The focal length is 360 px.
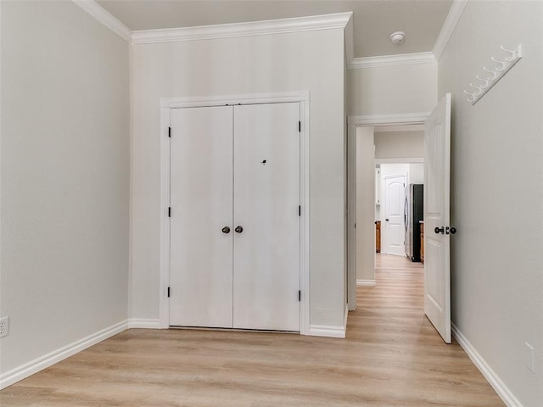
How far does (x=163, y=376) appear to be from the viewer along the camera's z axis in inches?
87.5

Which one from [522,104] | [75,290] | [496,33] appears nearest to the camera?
[522,104]

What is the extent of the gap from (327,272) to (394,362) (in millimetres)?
825

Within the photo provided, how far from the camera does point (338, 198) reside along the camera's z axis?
2.94 metres

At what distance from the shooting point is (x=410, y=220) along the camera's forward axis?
25.2 feet

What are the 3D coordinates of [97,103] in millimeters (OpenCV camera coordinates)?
(-1397, -810, 2859)

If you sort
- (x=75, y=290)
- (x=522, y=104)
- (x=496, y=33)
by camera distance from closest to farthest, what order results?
(x=522, y=104) → (x=496, y=33) → (x=75, y=290)

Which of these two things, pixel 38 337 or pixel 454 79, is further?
pixel 454 79

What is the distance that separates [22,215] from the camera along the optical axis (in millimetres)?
2193

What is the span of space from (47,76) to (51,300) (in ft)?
4.94

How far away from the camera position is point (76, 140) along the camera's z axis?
8.64 feet

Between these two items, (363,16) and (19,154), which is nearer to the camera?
(19,154)

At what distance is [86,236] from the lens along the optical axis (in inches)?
107

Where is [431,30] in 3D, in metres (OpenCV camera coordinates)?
(1.41, -1.53, 3.13)

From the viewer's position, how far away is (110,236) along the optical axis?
2.98 m

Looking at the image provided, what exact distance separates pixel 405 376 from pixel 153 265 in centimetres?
221

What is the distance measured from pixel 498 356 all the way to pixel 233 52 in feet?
9.75

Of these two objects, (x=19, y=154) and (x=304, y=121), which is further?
(x=304, y=121)

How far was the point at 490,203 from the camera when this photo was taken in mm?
2135

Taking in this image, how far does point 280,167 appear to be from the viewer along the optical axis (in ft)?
9.97

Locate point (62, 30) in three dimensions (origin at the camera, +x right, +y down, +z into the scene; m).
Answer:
(-1.48, -1.22, 2.51)

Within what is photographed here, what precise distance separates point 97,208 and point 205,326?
136 centimetres

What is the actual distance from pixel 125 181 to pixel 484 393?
3.04 metres
